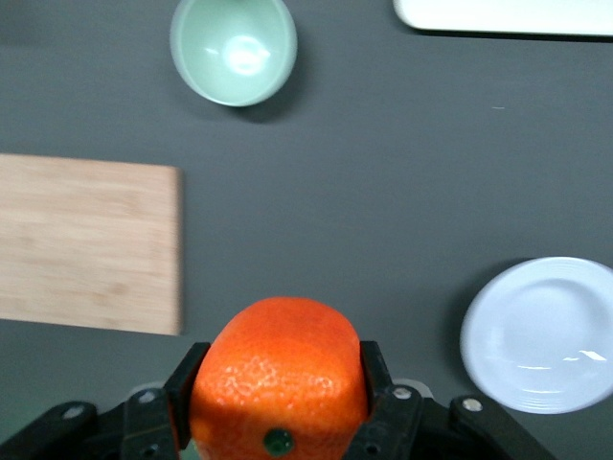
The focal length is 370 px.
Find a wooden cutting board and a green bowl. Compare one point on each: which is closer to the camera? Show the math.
Wooden cutting board: pixel (90, 229), depth ≈ 50.7 cm
Green bowl: pixel (233, 47), depth ≈ 45.5 cm
Compare the depths: 45.5 < 50.7
Closer: green bowl
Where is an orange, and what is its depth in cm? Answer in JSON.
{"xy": [280, 392], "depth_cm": 11.1}
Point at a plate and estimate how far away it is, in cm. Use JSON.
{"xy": [537, 334], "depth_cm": 49.6}
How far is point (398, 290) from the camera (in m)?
0.509
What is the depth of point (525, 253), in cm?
48.8
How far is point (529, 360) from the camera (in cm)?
49.9
